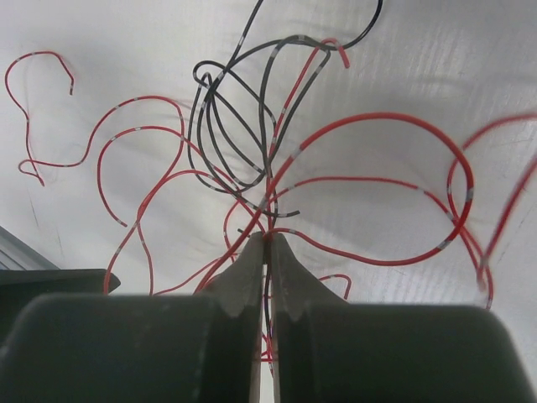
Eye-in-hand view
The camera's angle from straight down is 37°.
